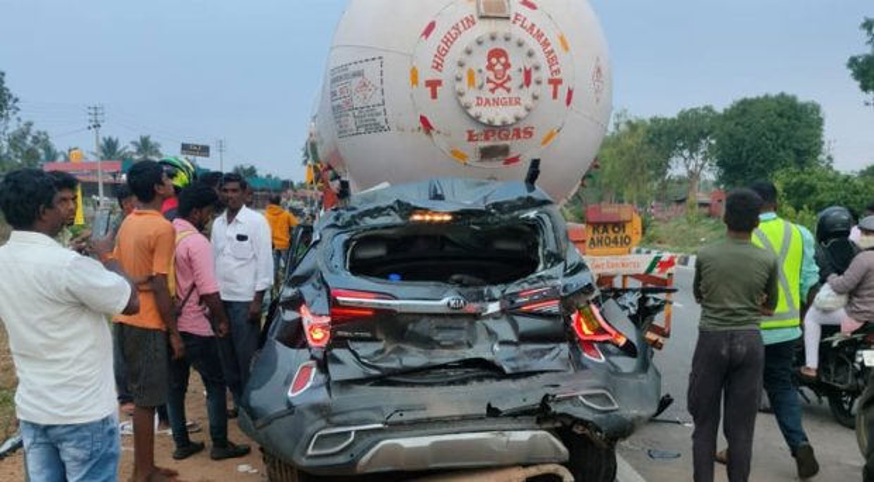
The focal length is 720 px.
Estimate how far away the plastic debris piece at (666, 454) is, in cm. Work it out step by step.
Endpoints: (647, 454), (681, 454)
True span ≈ 23.4 cm
Span in the image = 681 − 647 = 34 px
Depth = focal length × true span / span in the image = 720 × 23.4 / 34 = 495.5 cm
